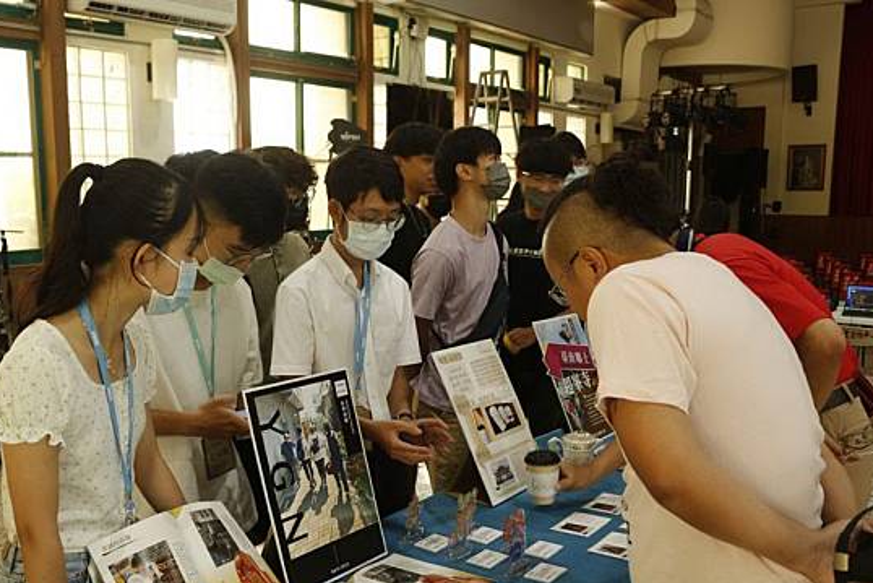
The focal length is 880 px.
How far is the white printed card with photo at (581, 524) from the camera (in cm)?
197.2
